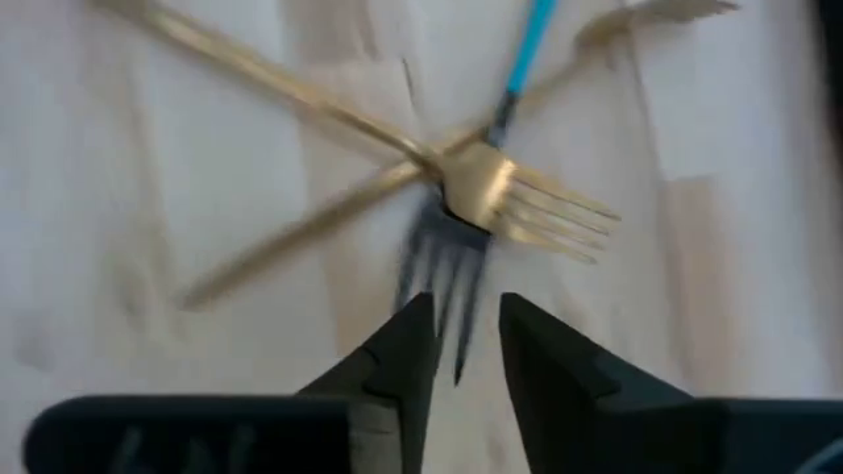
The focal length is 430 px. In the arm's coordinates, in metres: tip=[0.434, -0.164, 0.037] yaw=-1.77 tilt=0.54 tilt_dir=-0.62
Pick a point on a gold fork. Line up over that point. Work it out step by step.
Gold fork: pixel (528, 204)
Spot straight below the gripper: (431, 306)
Gap right in the picture: about 0.036 m
Gap up in the picture: about 0.037 m
Picture right, in the arm's axes = (cos(yaw), sin(yaw)) = (cos(-1.77), sin(-1.77)) = (-0.198, -0.980)
Picture up, in the arm's axes = (-sin(yaw), cos(yaw)) = (0.980, -0.198)
Move = gap right * picture right + gap up * picture up = 0.036 * (-0.198, -0.980) + 0.037 * (0.980, -0.198) = (0.029, -0.043) m
Target = tip + move = (0.434, -0.164) + (0.029, -0.043) = (0.463, -0.207) m
Distance to move = sqrt(0.029^2 + (-0.043)^2) = 0.052 m
Lined up before moving (within 0.02 m)? 0.052 >= 0.02, so no
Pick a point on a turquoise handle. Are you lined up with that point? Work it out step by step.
Turquoise handle: pixel (532, 38)
Spot straight below the gripper: (431, 306)
Gap right in the picture: about 0.038 m
Gap up in the picture: about 0.100 m
Picture right, in the arm's axes = (cos(yaw), sin(yaw)) = (cos(-1.77), sin(-1.77)) = (-0.198, -0.980)
Picture up, in the arm's axes = (-sin(yaw), cos(yaw)) = (0.980, -0.198)
Move = gap right * picture right + gap up * picture up = 0.038 * (-0.198, -0.980) + 0.100 * (0.980, -0.198) = (0.090, -0.057) m
Target = tip + move = (0.434, -0.164) + (0.090, -0.057) = (0.524, -0.221) m
Distance to move = sqrt(0.090^2 + (-0.057)^2) = 0.107 m
Lined up (within 0.02 m)? 0.107 >= 0.02, so no
